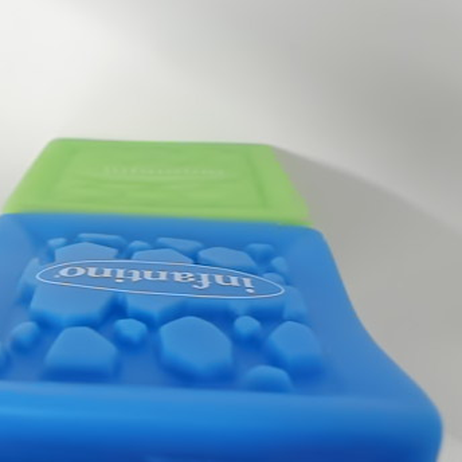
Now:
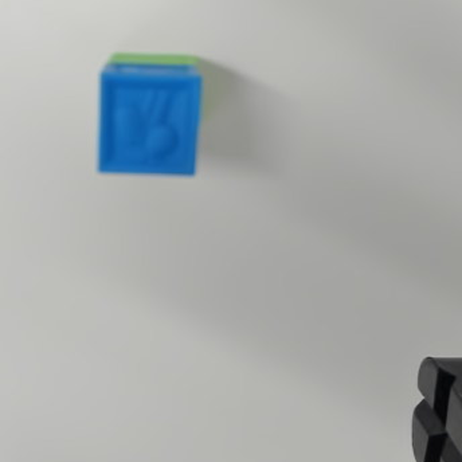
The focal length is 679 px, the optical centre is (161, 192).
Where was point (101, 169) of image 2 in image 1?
out of view
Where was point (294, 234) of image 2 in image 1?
out of view
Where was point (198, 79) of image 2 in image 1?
[405, 405]
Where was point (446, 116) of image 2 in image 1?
out of view
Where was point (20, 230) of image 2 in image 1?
out of view
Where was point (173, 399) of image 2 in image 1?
out of view
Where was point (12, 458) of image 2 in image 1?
out of view
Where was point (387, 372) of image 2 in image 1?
out of view
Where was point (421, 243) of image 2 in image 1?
out of view
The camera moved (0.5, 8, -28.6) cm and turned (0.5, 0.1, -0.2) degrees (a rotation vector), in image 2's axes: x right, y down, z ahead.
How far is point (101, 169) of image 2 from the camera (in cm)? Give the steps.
In image 1: out of view, so can't triangulate
Estimated depth: about 36.2 cm
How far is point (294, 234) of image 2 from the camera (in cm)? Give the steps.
In image 1: out of view, so can't triangulate
Estimated depth: about 48.3 cm
